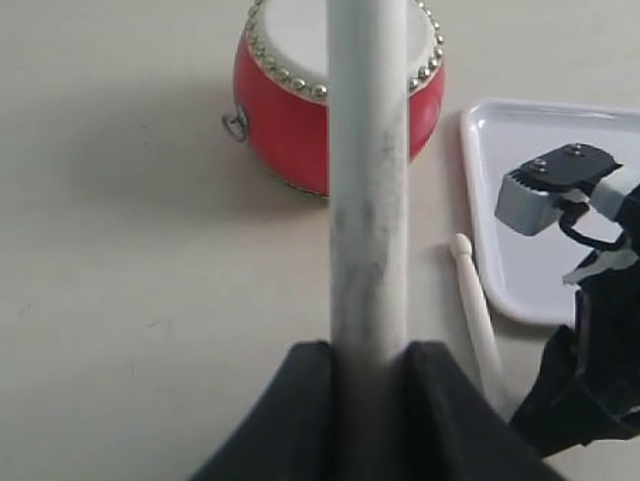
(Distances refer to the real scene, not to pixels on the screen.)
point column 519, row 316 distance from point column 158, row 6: 37.9 centimetres
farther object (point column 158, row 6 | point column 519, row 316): point column 158, row 6
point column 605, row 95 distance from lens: 55.1 centimetres
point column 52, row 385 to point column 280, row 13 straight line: 24.7 centimetres
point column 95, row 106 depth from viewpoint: 50.7 centimetres
